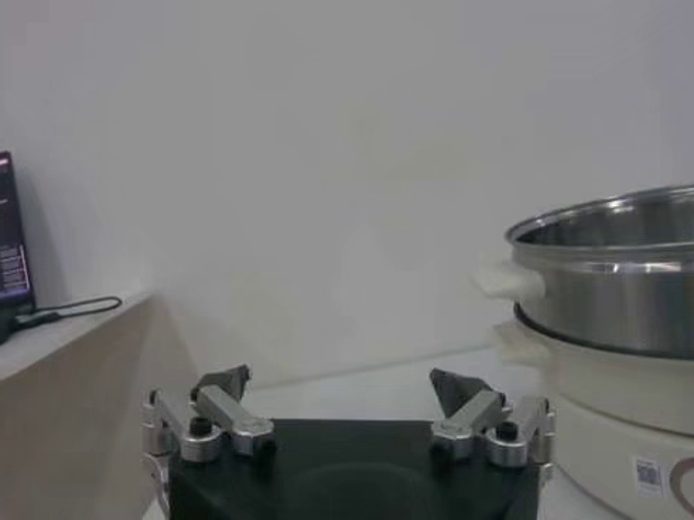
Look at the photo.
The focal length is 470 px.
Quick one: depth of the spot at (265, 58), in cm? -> 70 cm.
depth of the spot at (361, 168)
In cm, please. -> 72 cm.
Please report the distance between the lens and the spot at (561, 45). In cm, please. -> 68 cm.
